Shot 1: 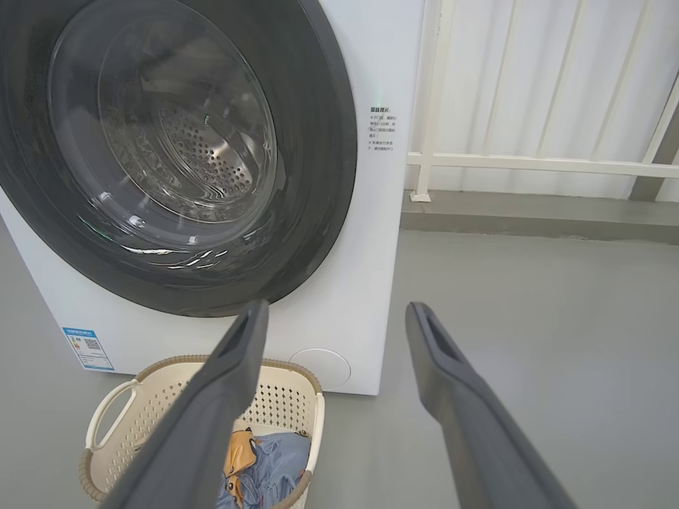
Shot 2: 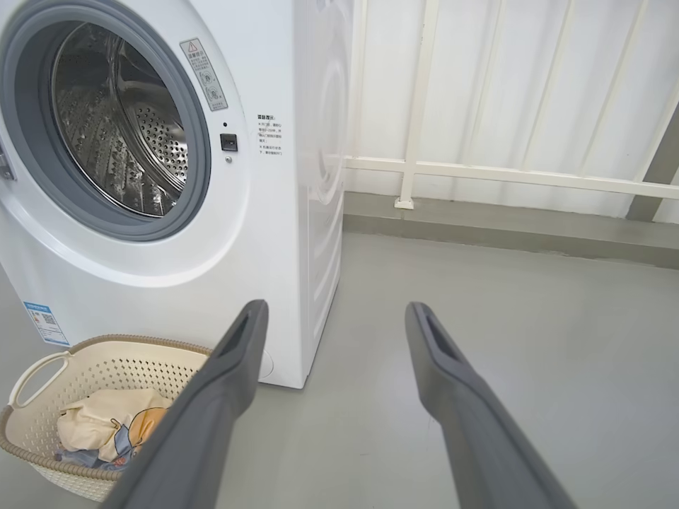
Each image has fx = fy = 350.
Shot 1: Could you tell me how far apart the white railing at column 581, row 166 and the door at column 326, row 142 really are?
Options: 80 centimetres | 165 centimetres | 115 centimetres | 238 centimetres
115 centimetres
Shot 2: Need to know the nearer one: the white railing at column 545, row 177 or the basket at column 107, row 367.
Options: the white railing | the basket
the basket
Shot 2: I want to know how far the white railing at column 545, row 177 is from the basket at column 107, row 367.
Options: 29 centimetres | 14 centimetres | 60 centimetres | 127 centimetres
127 centimetres
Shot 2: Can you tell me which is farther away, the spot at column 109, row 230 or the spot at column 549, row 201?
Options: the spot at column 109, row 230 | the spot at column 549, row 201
the spot at column 549, row 201
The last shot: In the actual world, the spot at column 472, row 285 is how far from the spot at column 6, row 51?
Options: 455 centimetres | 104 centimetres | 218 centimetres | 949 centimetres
104 centimetres
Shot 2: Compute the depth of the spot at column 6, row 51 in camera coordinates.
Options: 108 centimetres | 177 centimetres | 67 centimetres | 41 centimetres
41 centimetres
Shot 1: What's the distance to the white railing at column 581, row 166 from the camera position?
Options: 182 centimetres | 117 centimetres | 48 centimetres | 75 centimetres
117 centimetres
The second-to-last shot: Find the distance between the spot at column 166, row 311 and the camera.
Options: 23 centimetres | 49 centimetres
49 centimetres
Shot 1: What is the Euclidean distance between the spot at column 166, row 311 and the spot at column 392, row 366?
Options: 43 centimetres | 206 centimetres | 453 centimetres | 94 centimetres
43 centimetres
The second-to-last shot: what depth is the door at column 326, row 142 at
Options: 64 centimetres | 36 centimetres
36 centimetres
